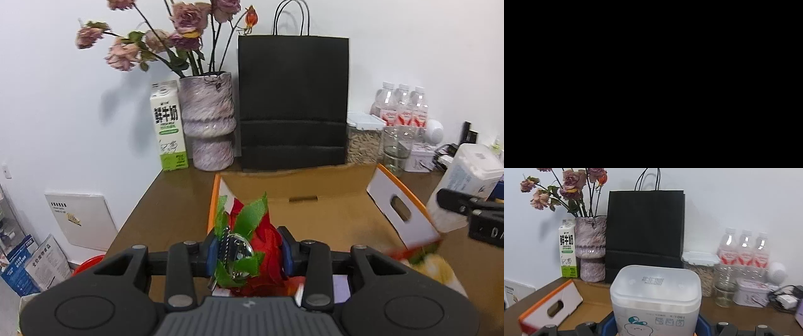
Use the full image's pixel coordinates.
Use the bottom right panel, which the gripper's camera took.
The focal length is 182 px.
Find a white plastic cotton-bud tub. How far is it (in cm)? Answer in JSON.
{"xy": [656, 310], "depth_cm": 10.1}
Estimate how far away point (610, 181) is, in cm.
62.9
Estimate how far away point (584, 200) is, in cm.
58.3
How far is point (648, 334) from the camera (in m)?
0.111
